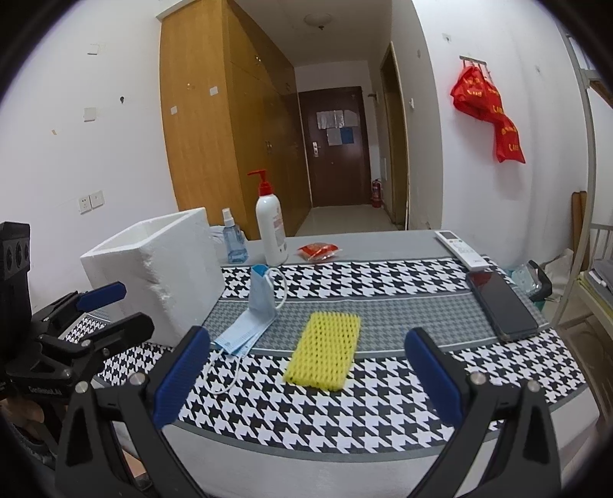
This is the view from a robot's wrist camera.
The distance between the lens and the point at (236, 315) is 35.5 cm.
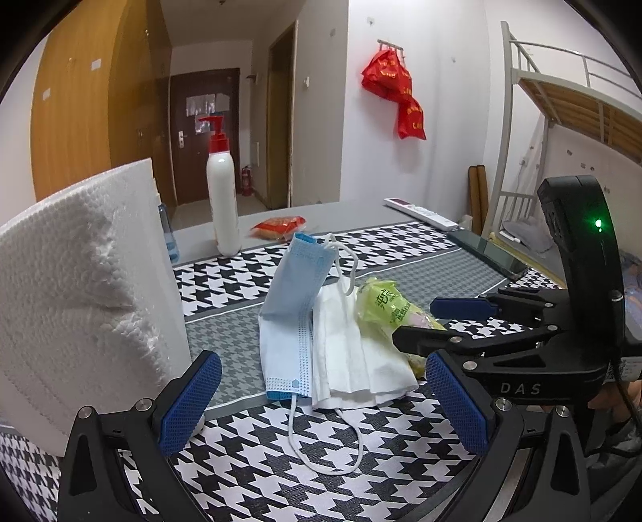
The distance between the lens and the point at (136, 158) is 123.3 cm.
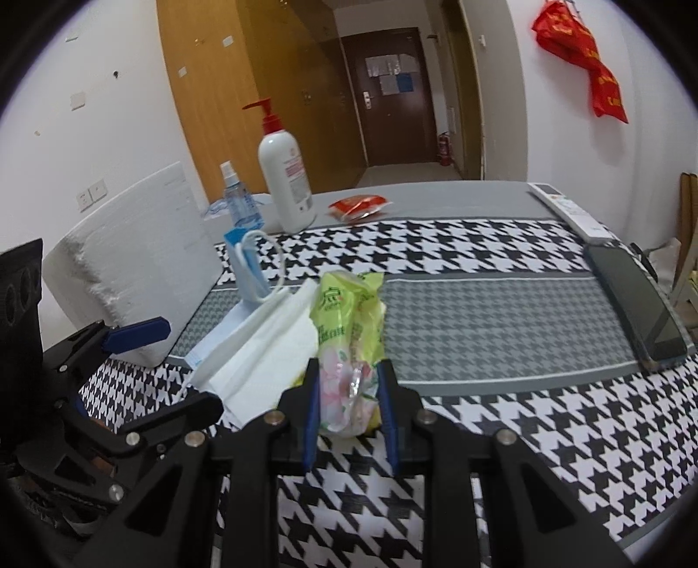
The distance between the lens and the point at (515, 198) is 34.1 cm.
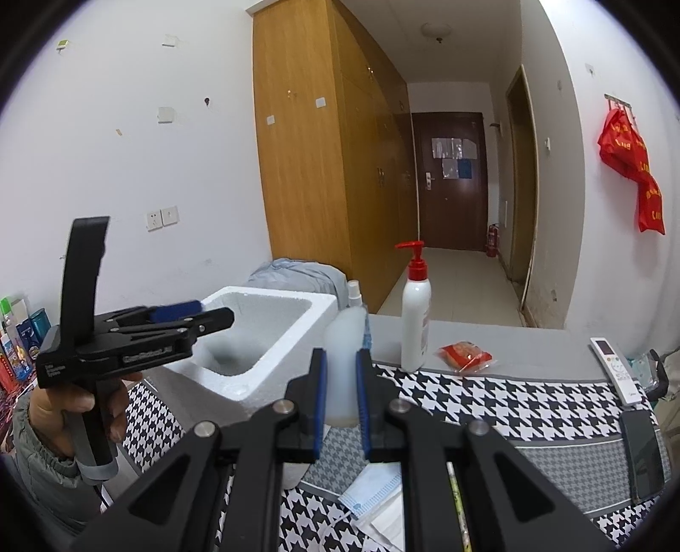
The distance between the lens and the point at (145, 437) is 26.5 cm.
